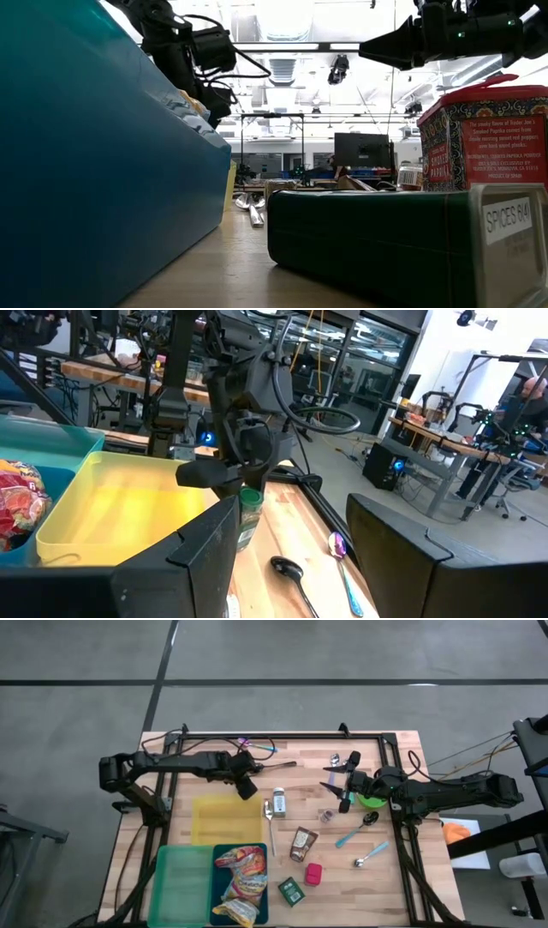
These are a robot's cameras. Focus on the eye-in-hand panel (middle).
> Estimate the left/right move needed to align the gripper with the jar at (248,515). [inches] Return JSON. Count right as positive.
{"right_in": -1.8}
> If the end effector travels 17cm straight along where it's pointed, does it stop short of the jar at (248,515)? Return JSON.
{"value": true}
